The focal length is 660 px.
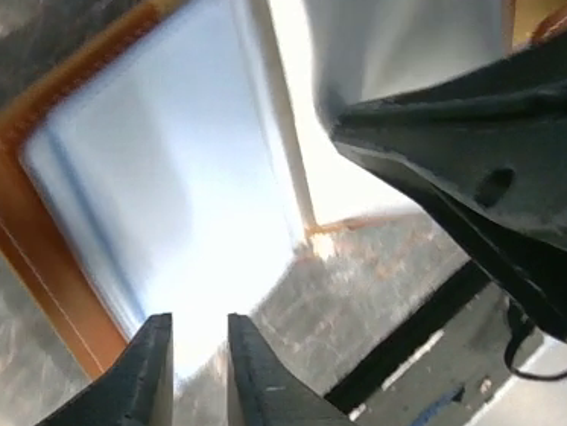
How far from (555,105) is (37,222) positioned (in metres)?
0.113

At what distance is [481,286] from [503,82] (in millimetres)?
236

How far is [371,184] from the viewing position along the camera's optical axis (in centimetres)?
22.8

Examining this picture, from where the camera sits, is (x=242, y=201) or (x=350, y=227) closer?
(x=242, y=201)

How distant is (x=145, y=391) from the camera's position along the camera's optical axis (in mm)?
95

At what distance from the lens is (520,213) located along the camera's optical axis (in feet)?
0.344

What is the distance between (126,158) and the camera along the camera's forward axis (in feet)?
0.529

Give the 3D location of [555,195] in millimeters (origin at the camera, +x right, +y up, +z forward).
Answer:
(38, 2, 97)

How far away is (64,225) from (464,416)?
0.322 m

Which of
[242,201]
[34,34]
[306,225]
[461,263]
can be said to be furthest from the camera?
[461,263]

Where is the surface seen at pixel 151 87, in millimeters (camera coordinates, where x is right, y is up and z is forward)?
(-32, 30, 158)

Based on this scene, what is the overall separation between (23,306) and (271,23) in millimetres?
96

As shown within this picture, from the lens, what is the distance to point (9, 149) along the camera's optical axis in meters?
0.141

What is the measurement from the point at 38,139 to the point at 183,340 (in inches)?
3.39

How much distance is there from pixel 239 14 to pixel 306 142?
0.046 m

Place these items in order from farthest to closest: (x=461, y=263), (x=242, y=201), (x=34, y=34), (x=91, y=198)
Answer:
(x=461, y=263)
(x=242, y=201)
(x=91, y=198)
(x=34, y=34)

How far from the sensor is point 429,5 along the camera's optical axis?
0.662 feet

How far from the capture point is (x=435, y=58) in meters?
0.211

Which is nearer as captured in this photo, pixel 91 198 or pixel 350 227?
pixel 91 198

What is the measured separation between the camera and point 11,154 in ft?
0.465

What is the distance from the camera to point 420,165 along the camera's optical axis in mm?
143

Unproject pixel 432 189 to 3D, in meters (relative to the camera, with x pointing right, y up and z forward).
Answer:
(0.036, 0.006, 0.170)

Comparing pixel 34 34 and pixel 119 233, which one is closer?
pixel 34 34
